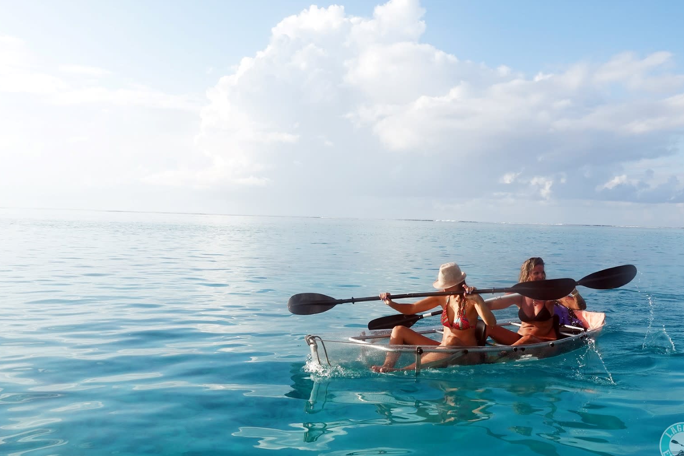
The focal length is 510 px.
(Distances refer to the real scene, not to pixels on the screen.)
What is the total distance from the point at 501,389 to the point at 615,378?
1.94 metres

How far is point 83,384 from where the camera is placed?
659 centimetres

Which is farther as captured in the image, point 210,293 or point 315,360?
point 210,293

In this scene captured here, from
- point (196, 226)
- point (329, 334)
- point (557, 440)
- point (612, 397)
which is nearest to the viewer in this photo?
point (557, 440)

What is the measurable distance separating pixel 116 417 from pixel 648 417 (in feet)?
19.4

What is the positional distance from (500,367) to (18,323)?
9042 mm

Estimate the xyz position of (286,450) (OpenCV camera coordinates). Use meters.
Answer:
(-0.53, 2.13, 4.87)

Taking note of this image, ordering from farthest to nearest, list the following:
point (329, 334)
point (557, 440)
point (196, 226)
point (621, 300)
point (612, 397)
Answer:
1. point (196, 226)
2. point (621, 300)
3. point (329, 334)
4. point (612, 397)
5. point (557, 440)

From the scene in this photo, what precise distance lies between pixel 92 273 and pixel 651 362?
1669 cm

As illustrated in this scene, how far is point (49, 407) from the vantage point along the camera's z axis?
582 cm

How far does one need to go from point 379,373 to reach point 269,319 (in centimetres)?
455

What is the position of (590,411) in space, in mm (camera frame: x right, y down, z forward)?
(2900, 2136, 5940)

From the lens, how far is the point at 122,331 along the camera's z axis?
31.4 ft

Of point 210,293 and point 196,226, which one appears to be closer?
point 210,293

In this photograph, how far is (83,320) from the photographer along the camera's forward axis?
411 inches

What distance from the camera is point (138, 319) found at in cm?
1066

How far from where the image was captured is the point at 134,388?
6472 millimetres

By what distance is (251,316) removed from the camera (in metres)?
11.4

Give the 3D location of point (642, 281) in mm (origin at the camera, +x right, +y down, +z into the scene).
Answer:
(11268, 1994, 19074)

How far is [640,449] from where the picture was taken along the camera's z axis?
197 inches

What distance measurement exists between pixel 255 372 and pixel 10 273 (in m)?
13.9

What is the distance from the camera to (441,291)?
8.54 meters
